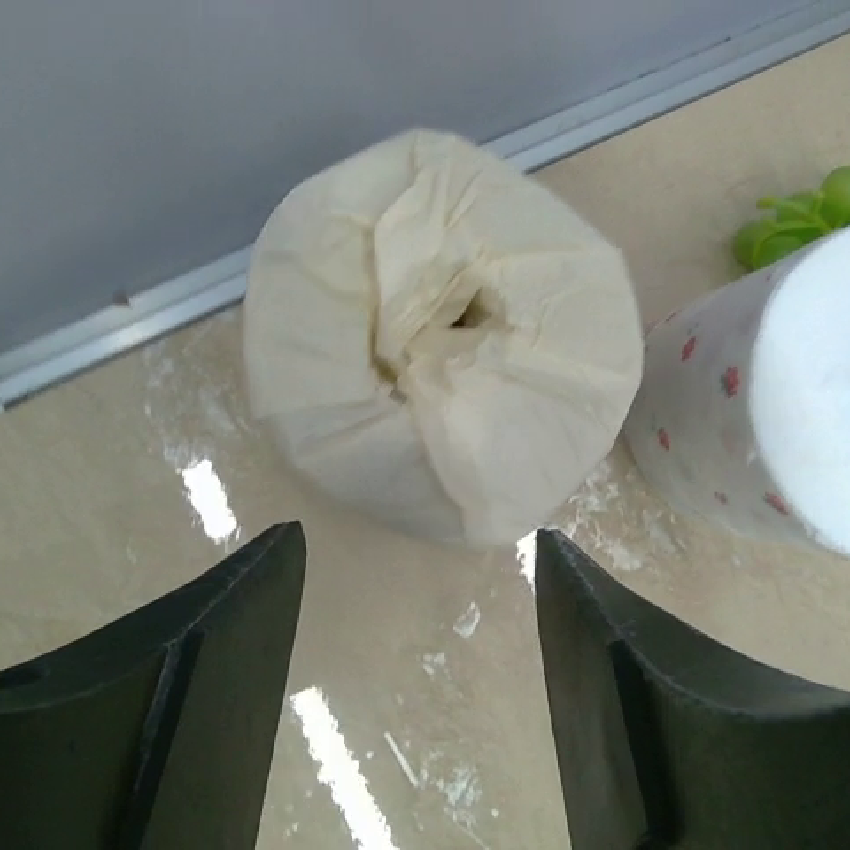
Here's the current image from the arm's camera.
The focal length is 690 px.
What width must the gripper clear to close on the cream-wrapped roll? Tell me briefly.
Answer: Best guess: 11.3 cm.
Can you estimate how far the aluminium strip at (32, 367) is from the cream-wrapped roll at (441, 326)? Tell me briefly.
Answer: About 21.7 cm apart.
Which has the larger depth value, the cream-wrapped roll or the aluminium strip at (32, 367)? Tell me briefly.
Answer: The aluminium strip, I'd say.
